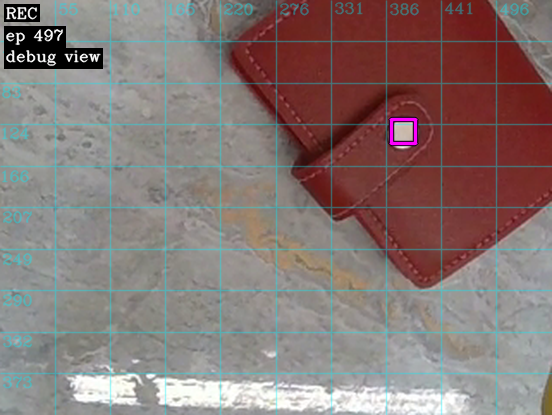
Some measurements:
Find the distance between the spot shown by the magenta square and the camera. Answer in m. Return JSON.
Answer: {"result_m": 0.204}
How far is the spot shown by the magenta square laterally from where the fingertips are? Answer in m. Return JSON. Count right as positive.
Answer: {"right_m": 0.059}
